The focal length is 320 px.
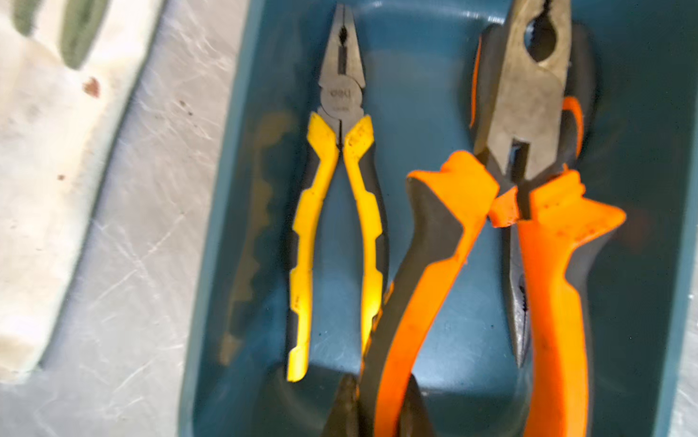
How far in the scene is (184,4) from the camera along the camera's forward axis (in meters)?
0.184

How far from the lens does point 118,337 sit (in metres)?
0.187

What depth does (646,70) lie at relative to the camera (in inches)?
4.82

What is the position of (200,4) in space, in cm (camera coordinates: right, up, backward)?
(-8.3, 11.3, -18.3)

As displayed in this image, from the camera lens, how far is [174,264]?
0.604ft

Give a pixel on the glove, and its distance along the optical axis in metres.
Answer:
(10, 157), 0.182 metres

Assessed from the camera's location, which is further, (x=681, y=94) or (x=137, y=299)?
(x=137, y=299)

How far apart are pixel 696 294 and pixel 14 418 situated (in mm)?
377

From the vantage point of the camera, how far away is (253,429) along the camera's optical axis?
146mm

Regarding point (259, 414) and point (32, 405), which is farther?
point (32, 405)

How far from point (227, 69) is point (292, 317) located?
0.432 feet

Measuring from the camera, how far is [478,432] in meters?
0.164

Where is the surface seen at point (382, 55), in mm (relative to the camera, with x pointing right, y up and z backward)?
(19, 83, -172)

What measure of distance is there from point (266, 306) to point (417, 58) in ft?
0.474

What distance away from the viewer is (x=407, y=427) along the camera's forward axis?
0.067m

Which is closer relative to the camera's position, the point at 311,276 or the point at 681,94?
the point at 681,94

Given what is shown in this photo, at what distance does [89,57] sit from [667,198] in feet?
0.904

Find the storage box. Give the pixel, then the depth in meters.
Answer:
(641, 83), 0.124 meters

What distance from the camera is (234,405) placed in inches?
5.42

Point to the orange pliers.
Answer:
[505, 192]
